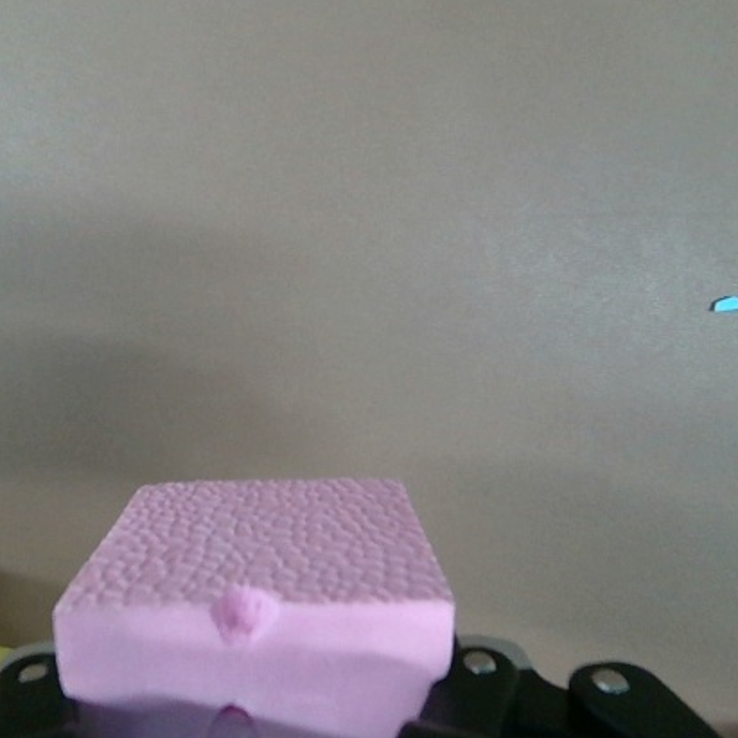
Does the pink block @ (284, 600) appear to the left or to the right of the tiny blue crumb in the frame?
Answer:
left
For the pink block @ (284, 600) to reach the tiny blue crumb, which vertical direction in the image does it need to move?
Answer:
up
Would you say the pink block @ (284, 600) is wider than 4 centimetres?
Answer:
Yes
If the robot picked up the tiny blue crumb and set it down at the pink block @ (284, 600), would the object move farther from the camera or closer to the camera?
Answer:
closer
